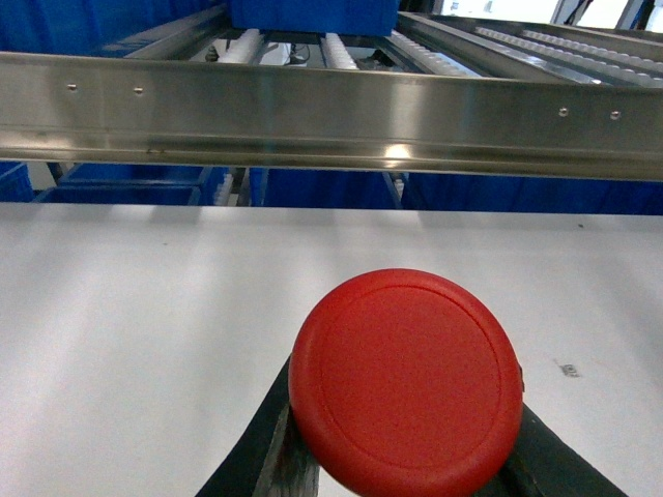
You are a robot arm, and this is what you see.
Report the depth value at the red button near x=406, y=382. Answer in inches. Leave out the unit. 2.6
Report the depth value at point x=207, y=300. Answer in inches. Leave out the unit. 15.6
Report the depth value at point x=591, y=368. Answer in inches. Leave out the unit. 14.9
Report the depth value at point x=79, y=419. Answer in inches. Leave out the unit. 12.2
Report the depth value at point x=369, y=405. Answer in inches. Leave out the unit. 2.5
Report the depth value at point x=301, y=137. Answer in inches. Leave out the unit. 15.7
